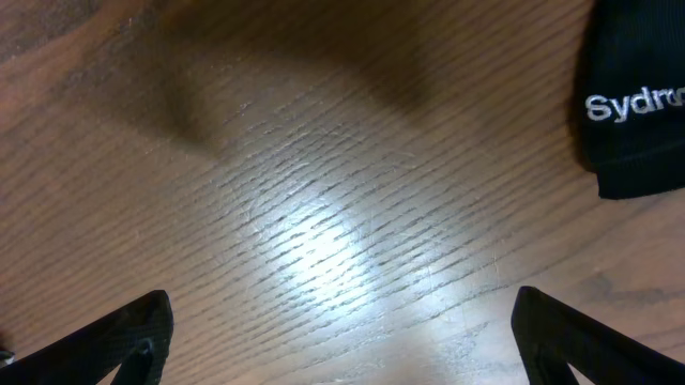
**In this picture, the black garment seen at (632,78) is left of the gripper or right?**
Right

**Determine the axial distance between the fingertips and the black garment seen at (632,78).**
Approx. 5.1 cm

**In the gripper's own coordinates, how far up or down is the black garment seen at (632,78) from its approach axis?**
Up: 5.7 cm

